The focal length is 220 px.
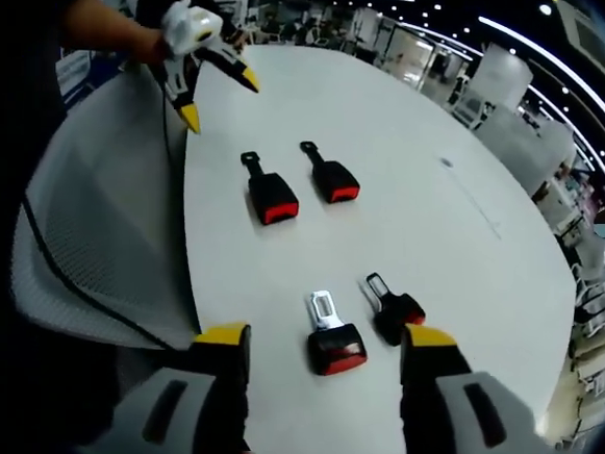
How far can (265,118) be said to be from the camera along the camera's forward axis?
0.445 metres

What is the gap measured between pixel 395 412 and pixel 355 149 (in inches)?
17.51

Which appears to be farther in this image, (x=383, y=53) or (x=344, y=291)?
(x=383, y=53)

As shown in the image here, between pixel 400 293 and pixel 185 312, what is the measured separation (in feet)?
0.846

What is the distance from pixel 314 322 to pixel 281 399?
90 millimetres

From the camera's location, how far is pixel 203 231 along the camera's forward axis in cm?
25.8

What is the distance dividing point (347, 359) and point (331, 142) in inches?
15.15

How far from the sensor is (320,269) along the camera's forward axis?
0.831 ft

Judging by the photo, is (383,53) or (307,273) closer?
(307,273)

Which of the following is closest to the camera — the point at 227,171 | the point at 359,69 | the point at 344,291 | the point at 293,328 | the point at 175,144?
the point at 293,328

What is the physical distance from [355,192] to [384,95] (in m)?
0.689

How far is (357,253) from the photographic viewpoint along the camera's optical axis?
0.898ft

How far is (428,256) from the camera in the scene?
0.288m

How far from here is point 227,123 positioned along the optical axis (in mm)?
415

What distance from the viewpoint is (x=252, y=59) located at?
82.9 cm

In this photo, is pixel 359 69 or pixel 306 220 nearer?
pixel 306 220

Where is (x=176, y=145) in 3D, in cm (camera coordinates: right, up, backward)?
(-24.8, 16.0, -36.1)

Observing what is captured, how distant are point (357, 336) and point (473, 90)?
11.541ft

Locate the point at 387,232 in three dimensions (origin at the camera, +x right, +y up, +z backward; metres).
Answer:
(0.123, -0.008, -0.302)

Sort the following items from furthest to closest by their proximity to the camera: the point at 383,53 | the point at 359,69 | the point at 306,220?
the point at 383,53 → the point at 359,69 → the point at 306,220

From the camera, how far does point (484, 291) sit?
26.4cm

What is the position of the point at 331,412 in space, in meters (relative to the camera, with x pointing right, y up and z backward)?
(0.026, -0.183, -0.158)

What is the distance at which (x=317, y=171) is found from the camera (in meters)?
0.327
